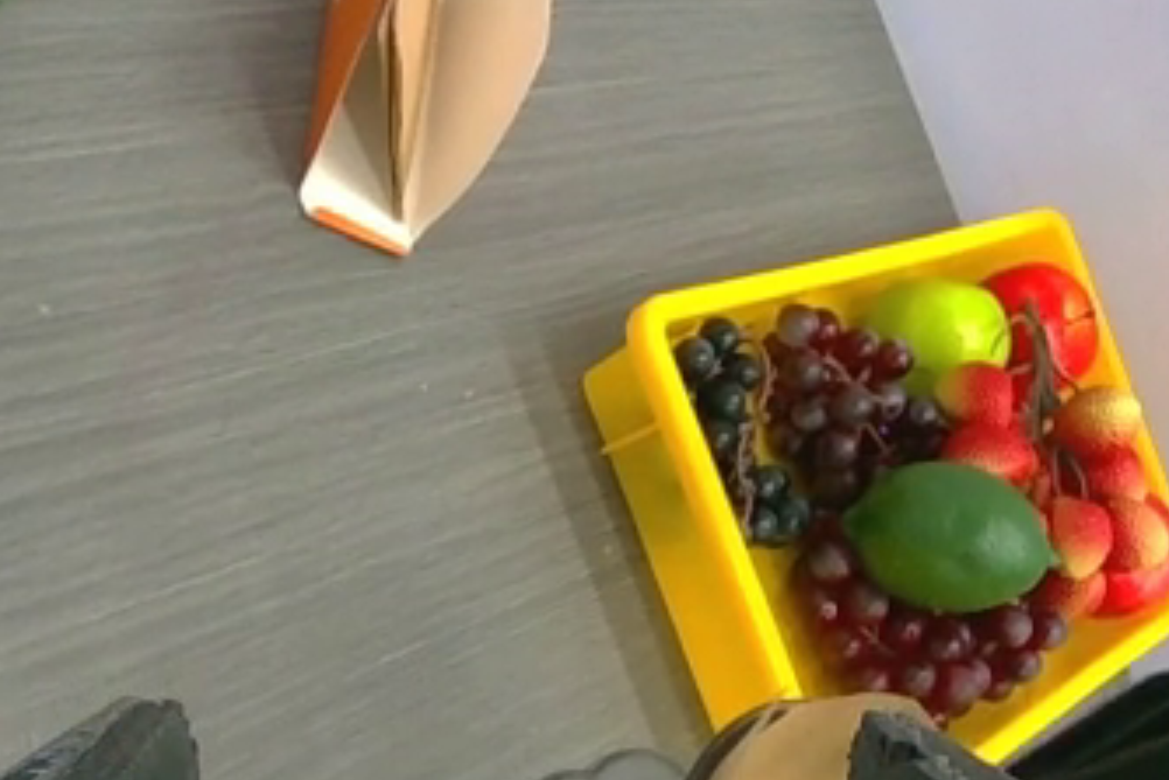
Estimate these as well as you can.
I'm curious, is the green fruit located at 950,540 narrower than 16 centimeters? (yes/no)
Answer:
yes
Which side of the image should the green fruit located at 950,540 move toward to become horizontally centred?
Answer:
left
